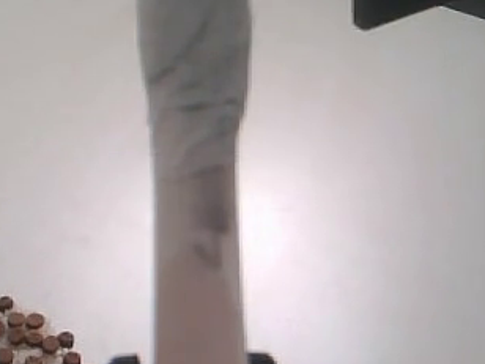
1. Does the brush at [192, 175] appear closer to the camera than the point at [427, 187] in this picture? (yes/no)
yes
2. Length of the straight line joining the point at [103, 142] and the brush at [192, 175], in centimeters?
about 37.6 cm
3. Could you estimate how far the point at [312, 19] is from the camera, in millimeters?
about 740 mm
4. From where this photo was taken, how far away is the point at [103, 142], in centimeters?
about 46.7 cm
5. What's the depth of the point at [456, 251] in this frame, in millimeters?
about 476 mm
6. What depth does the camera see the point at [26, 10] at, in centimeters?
about 58.7 cm
